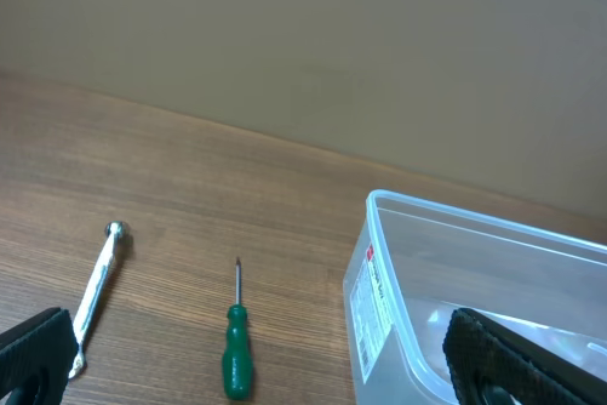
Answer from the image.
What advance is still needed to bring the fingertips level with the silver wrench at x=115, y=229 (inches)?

8.3

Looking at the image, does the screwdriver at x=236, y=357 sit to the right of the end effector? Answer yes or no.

no

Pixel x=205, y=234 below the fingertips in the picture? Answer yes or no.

no

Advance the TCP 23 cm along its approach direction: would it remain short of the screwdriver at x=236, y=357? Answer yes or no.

no

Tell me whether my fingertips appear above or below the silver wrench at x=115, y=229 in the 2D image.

below

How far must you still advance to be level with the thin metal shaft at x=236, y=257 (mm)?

229

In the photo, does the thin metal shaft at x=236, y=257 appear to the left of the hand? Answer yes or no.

yes

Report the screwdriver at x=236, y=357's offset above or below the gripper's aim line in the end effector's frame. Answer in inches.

down by 5.7

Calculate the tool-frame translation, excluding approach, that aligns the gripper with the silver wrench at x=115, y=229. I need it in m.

left by 0.126, down by 0.106

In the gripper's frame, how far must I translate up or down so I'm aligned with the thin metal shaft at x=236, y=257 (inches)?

down by 5.8

